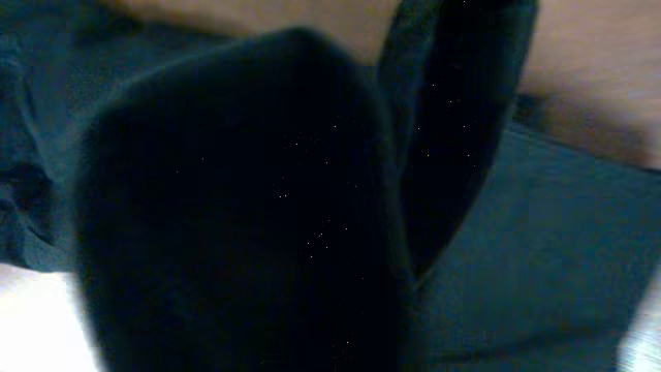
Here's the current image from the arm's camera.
Estimate the distance between the camera and the spot at pixel (63, 71). Report lengths in centimetres.
=> 27.7
If you measured from the camera, would the spot at pixel (43, 72) or the spot at pixel (367, 36) be closer?
=> spot at pixel (367, 36)
Is the spot at pixel (45, 278) nearer to the point the photo was taken from than the spot at pixel (584, 91)? True or false?
=> False.
depth from camera for the spot at pixel (351, 53)
Report lengths in centimetres.
=> 24.2
Find out if the spot at pixel (612, 104) is farther than 46 centimetres from the camera
True or false?
=> False.
